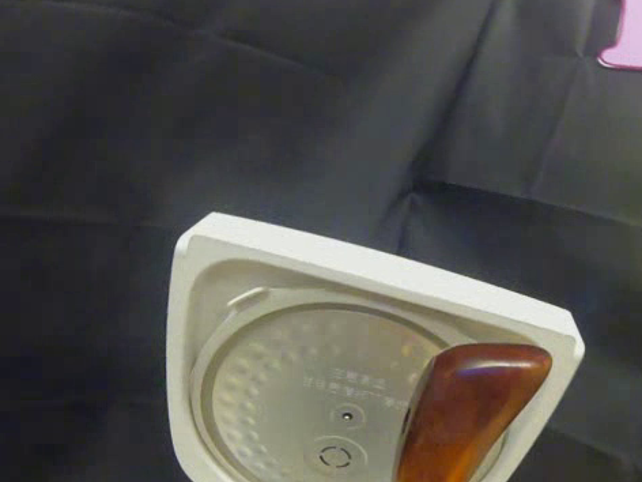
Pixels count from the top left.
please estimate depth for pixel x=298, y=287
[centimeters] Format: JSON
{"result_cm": 22.2}

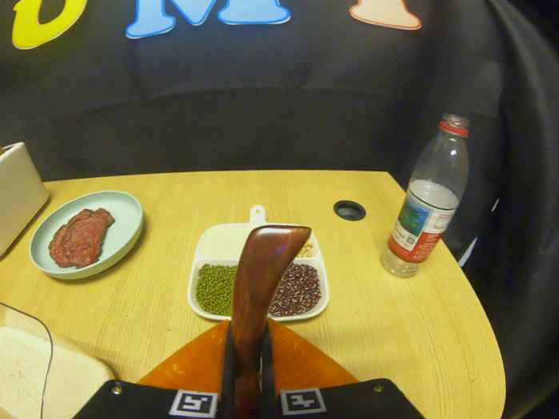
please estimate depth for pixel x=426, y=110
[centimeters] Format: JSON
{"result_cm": 50.2}

